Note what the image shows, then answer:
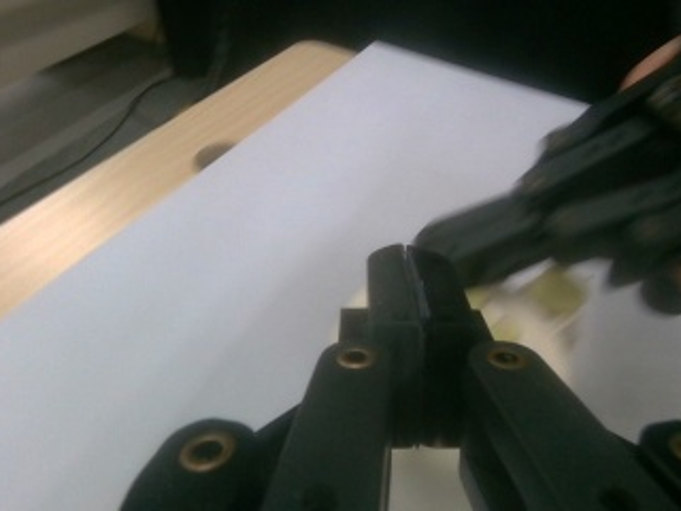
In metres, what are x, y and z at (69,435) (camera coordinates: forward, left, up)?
(0.241, 0.139, -0.092)

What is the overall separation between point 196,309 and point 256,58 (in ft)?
4.04

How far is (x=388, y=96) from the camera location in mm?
466

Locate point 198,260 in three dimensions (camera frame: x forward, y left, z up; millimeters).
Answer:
(319, 96, -4)

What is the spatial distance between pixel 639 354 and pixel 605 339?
0.80 inches

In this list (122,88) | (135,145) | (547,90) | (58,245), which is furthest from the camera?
(122,88)

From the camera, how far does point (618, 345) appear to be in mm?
277

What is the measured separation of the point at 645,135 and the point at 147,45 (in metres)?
2.13

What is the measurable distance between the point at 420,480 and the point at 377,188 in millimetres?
221

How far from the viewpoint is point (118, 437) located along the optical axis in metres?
0.24

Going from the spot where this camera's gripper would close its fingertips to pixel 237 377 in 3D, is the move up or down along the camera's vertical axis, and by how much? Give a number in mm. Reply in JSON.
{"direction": "down", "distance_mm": 61}

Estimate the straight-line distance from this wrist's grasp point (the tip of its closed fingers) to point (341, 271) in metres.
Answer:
0.20

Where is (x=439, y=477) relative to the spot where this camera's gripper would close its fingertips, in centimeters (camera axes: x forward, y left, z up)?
(11.4, -3.5, -10.3)

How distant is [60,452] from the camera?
23.5cm

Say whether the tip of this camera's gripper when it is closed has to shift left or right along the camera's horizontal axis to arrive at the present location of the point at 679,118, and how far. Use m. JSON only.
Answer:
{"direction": "right", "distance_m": 0.091}

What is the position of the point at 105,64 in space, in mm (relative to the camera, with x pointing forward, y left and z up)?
(1791, 896, 728)

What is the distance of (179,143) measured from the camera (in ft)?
1.45

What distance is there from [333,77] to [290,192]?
188mm

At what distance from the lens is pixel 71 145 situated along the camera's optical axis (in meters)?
1.47

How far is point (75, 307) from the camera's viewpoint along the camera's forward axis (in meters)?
0.29

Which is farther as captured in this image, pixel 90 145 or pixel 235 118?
pixel 90 145

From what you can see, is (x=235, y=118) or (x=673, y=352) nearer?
(x=673, y=352)

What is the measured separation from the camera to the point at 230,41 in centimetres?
135.8

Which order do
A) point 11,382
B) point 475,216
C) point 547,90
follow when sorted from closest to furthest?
1. point 475,216
2. point 11,382
3. point 547,90

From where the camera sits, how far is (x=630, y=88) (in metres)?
0.15

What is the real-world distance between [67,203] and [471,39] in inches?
18.68

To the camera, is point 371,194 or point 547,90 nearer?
point 371,194
